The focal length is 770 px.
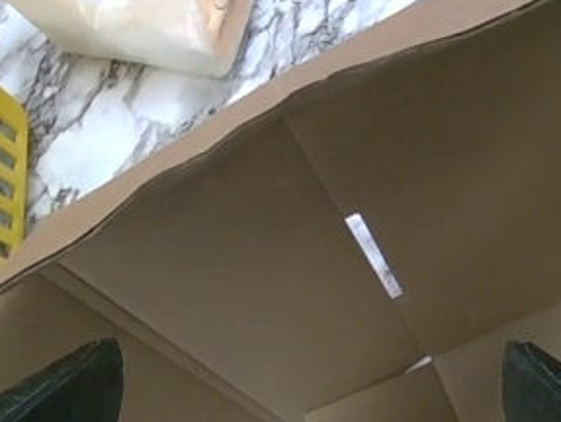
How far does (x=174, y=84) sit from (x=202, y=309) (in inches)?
7.36

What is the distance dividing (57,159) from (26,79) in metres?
0.050

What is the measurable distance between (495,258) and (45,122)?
0.812 feet

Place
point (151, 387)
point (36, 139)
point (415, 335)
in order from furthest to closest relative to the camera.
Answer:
1. point (36, 139)
2. point (415, 335)
3. point (151, 387)

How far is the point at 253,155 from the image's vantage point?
0.178 meters

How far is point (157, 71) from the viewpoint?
0.388m

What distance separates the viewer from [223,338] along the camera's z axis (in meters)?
0.239

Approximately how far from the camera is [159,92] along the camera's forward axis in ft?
1.262

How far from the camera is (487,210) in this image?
22.8 centimetres

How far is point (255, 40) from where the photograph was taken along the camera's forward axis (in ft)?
1.233

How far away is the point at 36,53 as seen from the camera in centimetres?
41.2

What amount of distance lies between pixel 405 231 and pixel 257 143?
6.9 centimetres

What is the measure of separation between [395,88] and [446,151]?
0.032 m

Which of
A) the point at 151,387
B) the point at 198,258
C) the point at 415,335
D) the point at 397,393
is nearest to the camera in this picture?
the point at 198,258

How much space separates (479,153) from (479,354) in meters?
0.130

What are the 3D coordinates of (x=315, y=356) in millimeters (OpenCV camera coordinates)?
(13, 52, 272)

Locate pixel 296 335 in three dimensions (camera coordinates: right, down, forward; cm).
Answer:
(0.5, 4.2, 25.5)

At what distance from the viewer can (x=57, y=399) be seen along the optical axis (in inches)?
4.55

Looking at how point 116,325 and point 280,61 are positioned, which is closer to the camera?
point 116,325

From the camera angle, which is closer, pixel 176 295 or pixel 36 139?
pixel 176 295

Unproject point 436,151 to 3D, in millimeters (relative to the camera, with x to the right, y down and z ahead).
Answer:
(41, -15, 197)

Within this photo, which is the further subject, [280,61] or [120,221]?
[280,61]

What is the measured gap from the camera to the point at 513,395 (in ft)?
0.440
